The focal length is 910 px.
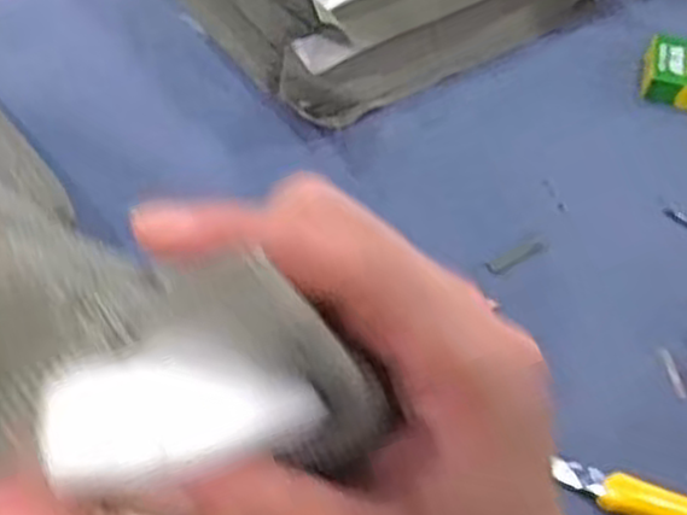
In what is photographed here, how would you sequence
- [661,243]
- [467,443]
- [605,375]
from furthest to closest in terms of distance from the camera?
[661,243] → [605,375] → [467,443]

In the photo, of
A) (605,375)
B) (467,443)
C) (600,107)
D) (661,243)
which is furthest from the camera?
(600,107)

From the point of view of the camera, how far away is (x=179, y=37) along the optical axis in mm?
1011

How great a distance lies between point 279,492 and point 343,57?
0.813 metres

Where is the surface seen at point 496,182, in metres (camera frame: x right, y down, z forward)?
(0.144, -0.077, 0.959)

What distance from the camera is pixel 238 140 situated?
3.074 feet

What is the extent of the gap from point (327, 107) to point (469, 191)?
6.57 inches

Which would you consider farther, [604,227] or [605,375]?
[604,227]

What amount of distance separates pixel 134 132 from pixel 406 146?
284mm

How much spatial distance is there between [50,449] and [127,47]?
35.24 inches

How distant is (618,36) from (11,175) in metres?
0.740

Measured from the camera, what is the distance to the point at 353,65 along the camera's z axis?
97.1cm

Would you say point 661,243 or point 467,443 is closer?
point 467,443

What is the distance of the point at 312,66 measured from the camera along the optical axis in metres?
0.947

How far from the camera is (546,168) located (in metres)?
0.978

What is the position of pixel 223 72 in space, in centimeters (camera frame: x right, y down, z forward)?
(-13.6, -20.6, 99.7)

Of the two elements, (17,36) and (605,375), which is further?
(17,36)

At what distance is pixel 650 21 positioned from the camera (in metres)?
1.192

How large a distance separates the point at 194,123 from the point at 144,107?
2.33 inches

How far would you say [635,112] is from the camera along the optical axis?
42.00 inches

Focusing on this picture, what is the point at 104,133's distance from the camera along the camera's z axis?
0.928m

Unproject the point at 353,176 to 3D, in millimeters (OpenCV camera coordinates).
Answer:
(3, -83, 936)

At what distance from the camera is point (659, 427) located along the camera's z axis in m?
0.808
